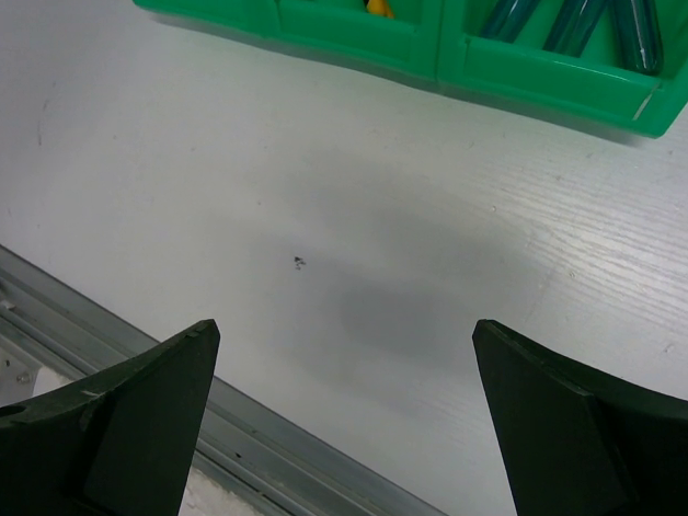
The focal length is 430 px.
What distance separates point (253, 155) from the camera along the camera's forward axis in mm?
323

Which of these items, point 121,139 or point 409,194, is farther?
point 121,139

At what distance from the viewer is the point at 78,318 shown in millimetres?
413

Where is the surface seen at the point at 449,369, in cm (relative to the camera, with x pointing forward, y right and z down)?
(27.6, 6.8, 7.2)

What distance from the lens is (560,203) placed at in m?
0.249

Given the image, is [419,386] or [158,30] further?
[158,30]

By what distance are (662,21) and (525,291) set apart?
6.12 inches

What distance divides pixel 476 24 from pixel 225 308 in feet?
0.841

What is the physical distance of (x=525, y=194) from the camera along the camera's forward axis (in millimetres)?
256

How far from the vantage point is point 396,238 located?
28.6 cm

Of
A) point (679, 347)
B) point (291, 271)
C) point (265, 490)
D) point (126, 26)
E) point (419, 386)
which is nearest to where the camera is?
point (679, 347)

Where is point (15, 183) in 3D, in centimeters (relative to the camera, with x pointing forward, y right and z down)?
(42.2, -32.1, -7.3)

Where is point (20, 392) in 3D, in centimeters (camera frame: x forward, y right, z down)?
(41.5, -31.3, 13.0)

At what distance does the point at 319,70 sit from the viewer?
30.1 cm

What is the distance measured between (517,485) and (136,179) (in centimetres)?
36.0

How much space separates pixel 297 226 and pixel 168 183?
0.123m

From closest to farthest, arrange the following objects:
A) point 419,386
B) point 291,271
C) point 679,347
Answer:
point 679,347 < point 419,386 < point 291,271

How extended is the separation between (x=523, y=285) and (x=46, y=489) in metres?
0.247

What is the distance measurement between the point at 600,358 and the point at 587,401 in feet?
0.649

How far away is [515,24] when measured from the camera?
0.764 feet

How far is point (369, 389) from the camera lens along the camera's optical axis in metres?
0.297

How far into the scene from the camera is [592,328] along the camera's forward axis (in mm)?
245

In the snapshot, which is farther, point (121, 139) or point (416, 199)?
point (121, 139)
